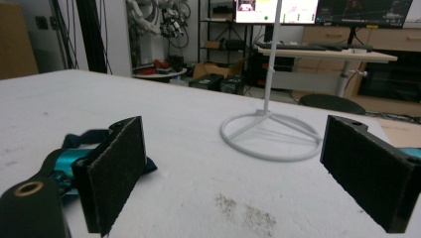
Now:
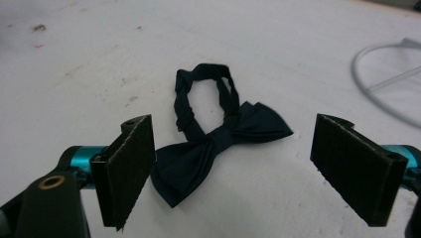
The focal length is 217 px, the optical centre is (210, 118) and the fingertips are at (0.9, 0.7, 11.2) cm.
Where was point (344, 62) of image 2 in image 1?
[215, 126]
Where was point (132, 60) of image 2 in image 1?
[26, 136]
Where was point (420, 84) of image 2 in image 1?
[265, 134]
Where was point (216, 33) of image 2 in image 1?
[117, 114]
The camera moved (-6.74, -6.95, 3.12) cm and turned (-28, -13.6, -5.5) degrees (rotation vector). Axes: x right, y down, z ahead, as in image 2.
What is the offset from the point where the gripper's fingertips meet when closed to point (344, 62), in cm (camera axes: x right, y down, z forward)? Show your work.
Match in image 1: (215, 126)
Lens distortion: small
With the camera's turn undone = (215, 126) rotated by (28, 13.6, 5.5) degrees = (277, 14)
Disparity in x = 277 - 344 = -67 px
Pixels from centre = 277 - 210 = 67 px
Depth = (focal length * move right - pixels from centre * move ahead) / disparity = (217 * (-6.74) - 67 * 3.12) / (-67) = (-1462.58 - 209.04) / (-67) = -1671.62 / (-67) = 24.9 cm
Right of the camera = (x - centre x) * depth / focal length = (344 - 210) * 24.9 / 217 = 15.4 cm
Down from the camera = (y - centre y) * depth / focal length = (62 - 118) * 24.9 / 217 = -6.4 cm
From the fingertips = (right, down, depth) - fingertips = (15.4, -6.4, 24.9) - (0.9, 0.7, 11.2) = (14.5, -7.1, 13.7) cm
Between the fingers? no
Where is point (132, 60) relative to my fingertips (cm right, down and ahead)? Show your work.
Match in image 1: (26, 136)
Lens distortion: small
With the camera's turn undone = (26, 136) rotated by (28, 13.6, 5.5) degrees = (93, 15)
Disparity in y = 15 - 60 = -45 px
Pixels from centre = 15 - 118 = -103 px
Depth = (focal length * move down - pixels from centre * move ahead) / disparity = (217 * (-6.95) - (-103) * 3.12) / (-45) = (-1508.15 - (-321.36)) / (-45) = -1186.79 / (-45) = 26.4 cm
Right of the camera = (x - centre x) * depth / focal length = (132 - 210) * 26.4 / 217 = -9.5 cm
Down from the camera = (y - centre y) * depth / focal length = (60 - 118) * 26.4 / 217 = -7.1 cm
From the fingertips = (right, down, depth) - fingertips = (-9.5, -7.1, 26.4) - (0.9, 0.7, 11.2) = (-10.4, -7.8, 15.2) cm
Between the fingers? no
